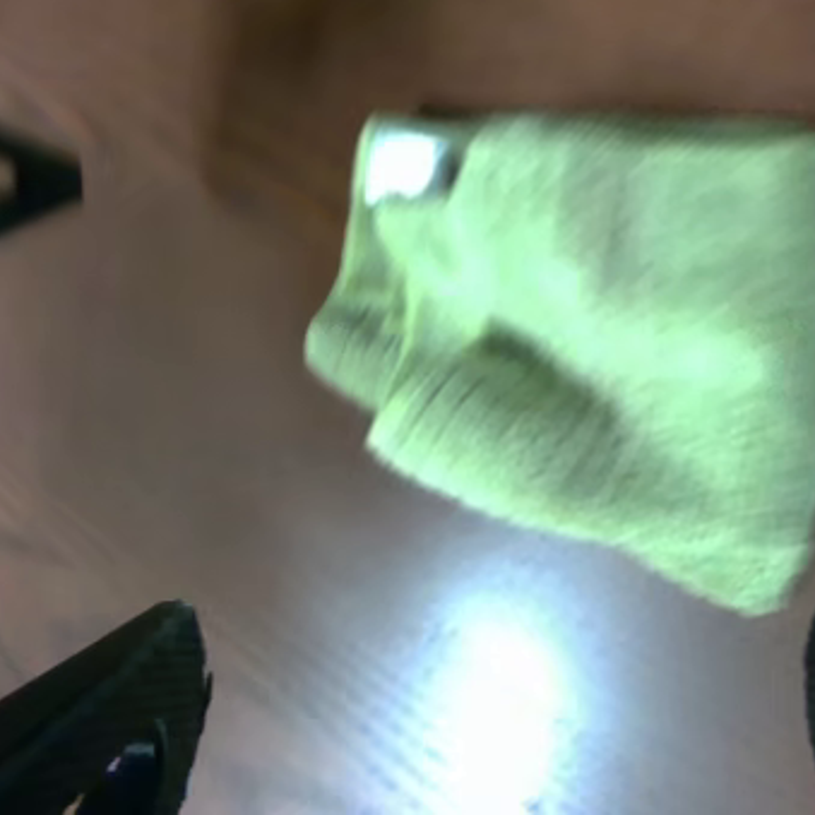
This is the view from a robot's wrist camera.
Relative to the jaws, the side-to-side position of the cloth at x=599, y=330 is 0.030 metres right.
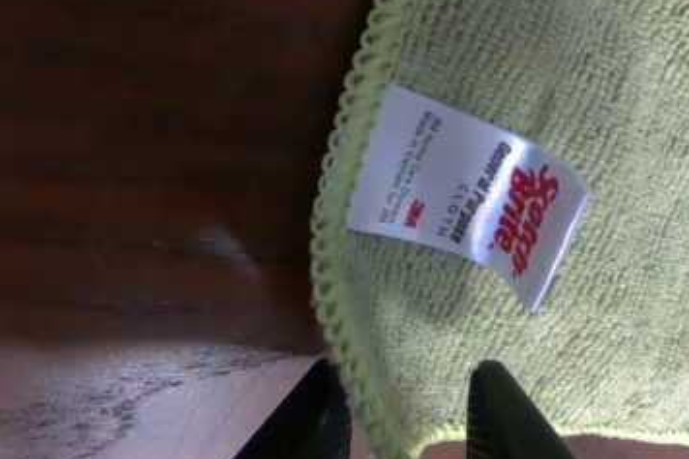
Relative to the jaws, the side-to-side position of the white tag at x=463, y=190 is 0.010 metres right.
